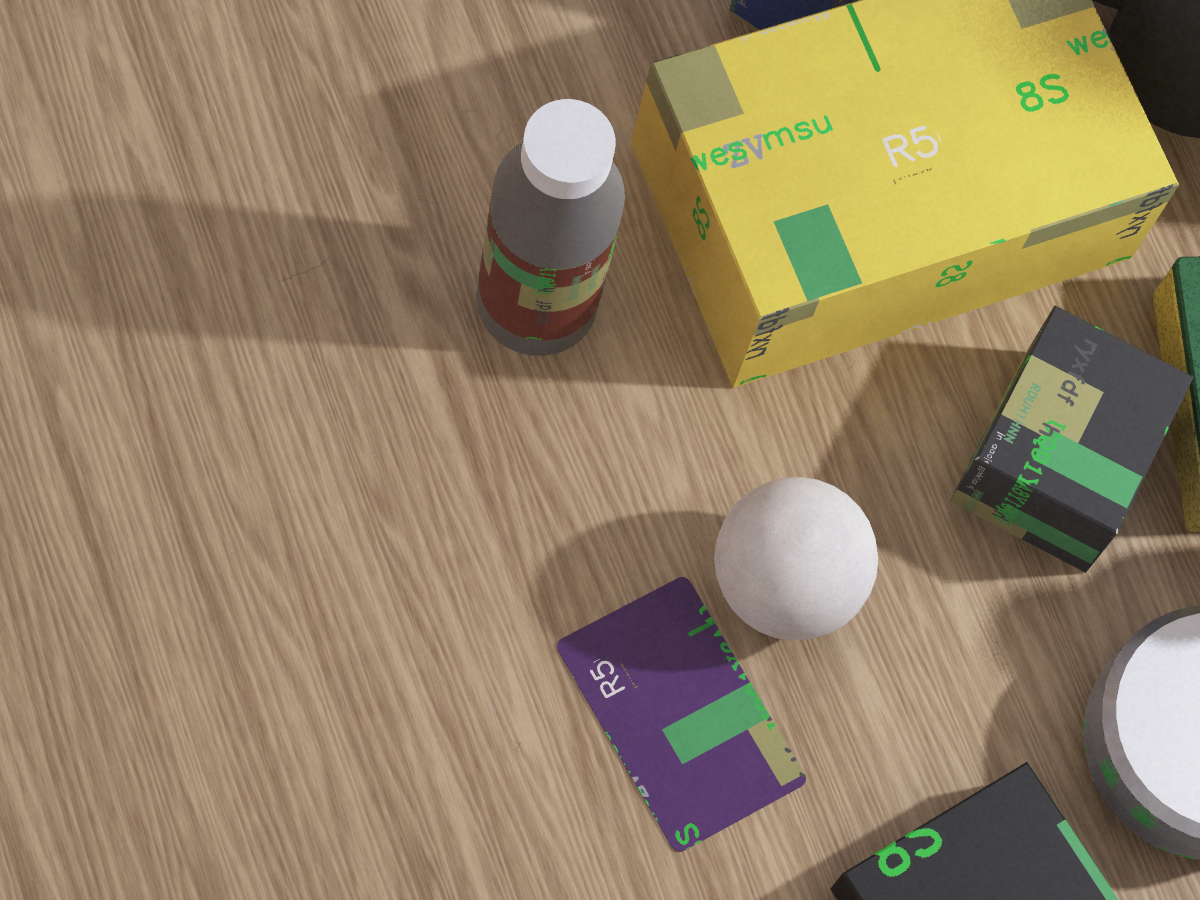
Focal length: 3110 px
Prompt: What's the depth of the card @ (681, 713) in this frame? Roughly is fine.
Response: about 109 centimetres

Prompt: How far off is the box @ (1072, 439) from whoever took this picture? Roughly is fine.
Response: about 109 centimetres

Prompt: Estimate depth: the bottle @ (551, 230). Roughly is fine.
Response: about 103 centimetres

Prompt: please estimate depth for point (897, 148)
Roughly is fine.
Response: about 110 centimetres

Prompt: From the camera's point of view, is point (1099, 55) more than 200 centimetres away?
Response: no

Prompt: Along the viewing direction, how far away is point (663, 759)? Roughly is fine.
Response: about 108 centimetres

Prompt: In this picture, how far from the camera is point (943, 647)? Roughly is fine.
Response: about 111 centimetres

